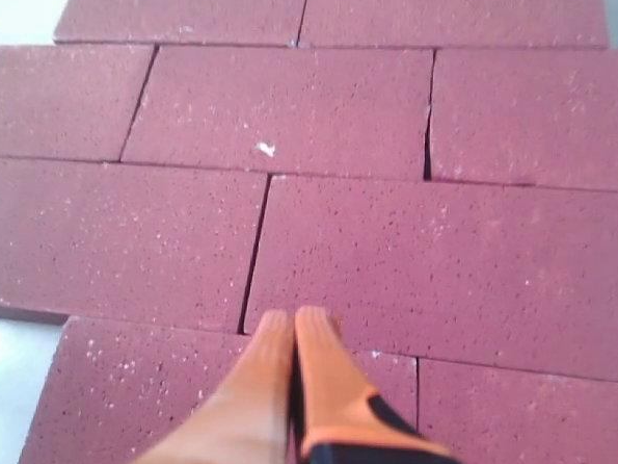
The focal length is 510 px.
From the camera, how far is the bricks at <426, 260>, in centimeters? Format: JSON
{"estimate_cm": 33.6}
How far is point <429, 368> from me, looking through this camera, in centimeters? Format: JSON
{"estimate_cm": 30.9}
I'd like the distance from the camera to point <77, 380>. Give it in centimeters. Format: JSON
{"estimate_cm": 33.6}
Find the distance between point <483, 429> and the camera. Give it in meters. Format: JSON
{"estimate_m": 0.294}
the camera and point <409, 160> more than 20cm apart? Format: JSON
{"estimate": true}
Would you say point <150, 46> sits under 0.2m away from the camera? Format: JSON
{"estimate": false}
